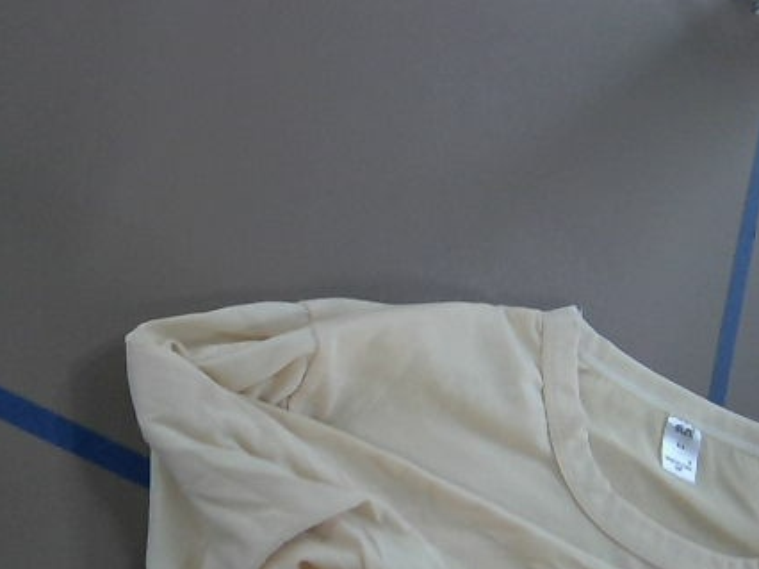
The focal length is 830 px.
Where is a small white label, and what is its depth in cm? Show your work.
Pixel: (681, 436)
Opposite edges: (676, 475), (684, 422)
Size in the image = √((684 − 676)² + (475 − 422)²) = 54 px
Real size ≈ 2.5 cm
Depth = focal length × real size ÷ size in the image = 830 × 2.5 ÷ 54 = 38.4 cm
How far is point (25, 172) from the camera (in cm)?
31.8
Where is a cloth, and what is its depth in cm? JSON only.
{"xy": [424, 494], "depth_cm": 33.1}
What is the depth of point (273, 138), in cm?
35.8
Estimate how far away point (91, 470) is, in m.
0.297
